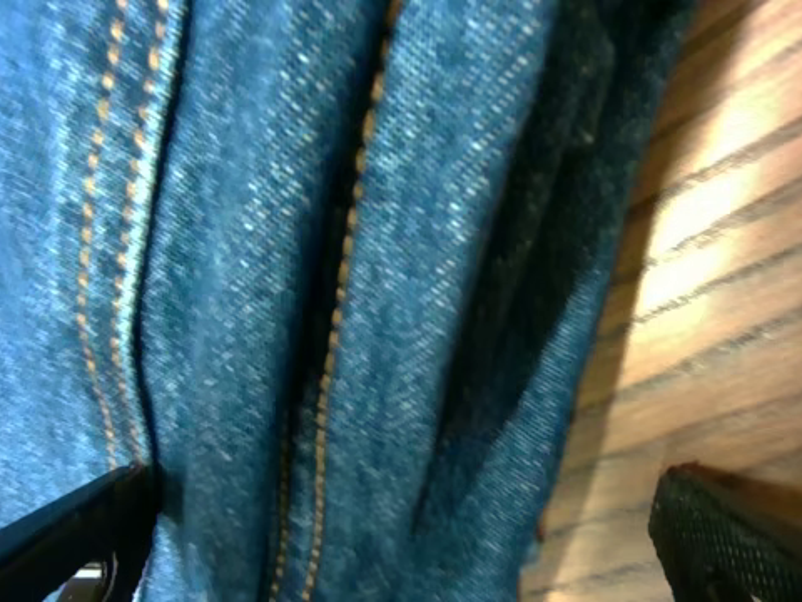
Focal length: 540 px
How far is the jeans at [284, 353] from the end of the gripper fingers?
38 mm
